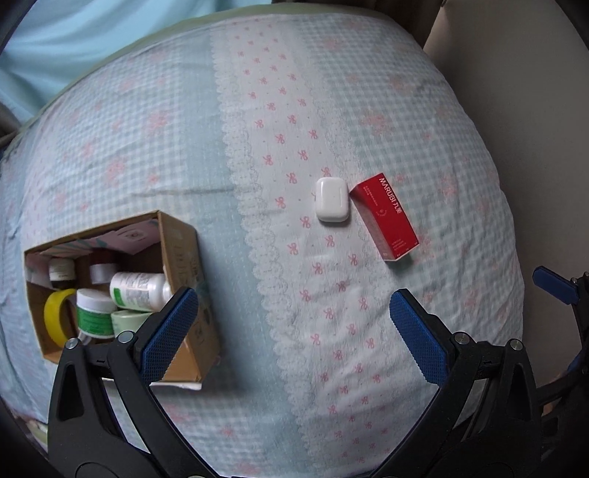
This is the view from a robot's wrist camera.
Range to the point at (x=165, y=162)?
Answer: Approx. 28.1 centimeters
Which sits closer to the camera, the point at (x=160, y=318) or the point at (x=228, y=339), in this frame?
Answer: The point at (x=160, y=318)
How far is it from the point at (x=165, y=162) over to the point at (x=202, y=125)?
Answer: Approx. 7.7 centimeters
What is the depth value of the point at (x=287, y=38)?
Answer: Approx. 31.8 centimeters
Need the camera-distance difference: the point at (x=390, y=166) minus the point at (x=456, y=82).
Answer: Approx. -13.7 centimeters
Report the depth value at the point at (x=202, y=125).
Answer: Approx. 29.0 centimeters
